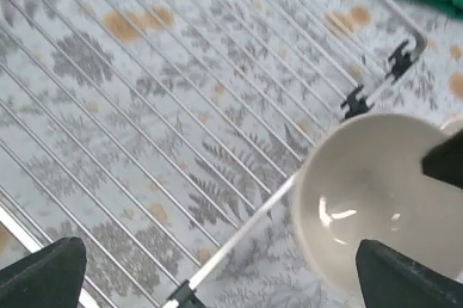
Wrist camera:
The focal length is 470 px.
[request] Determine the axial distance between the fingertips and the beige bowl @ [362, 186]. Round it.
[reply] About 5 inches
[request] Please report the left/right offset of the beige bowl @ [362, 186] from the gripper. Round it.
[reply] Right: 4 inches
